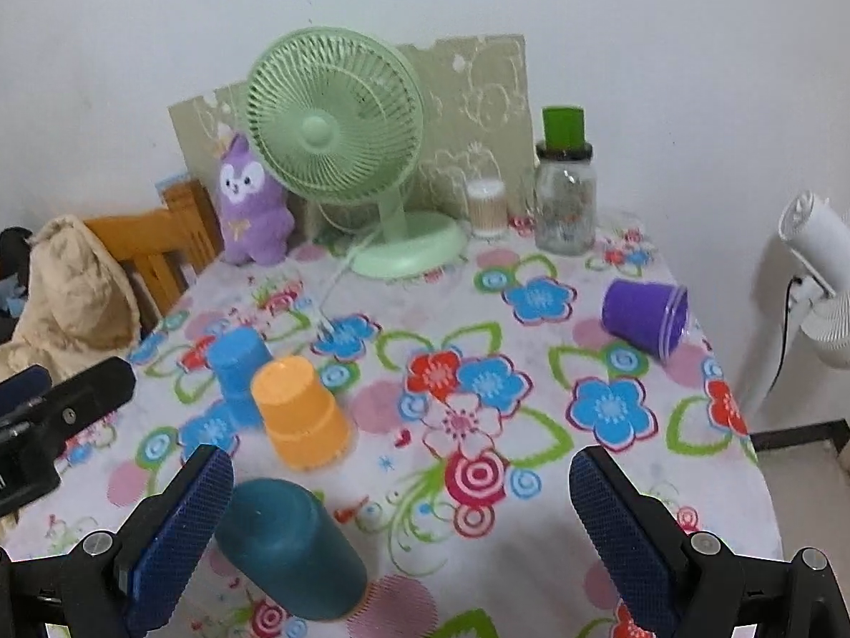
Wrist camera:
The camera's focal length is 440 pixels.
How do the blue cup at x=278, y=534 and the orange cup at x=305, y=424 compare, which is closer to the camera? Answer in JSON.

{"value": "blue cup"}

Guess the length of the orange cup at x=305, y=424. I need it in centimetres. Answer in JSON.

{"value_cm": 9.3}

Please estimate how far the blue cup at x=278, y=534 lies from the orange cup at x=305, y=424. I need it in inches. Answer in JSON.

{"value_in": 5.4}

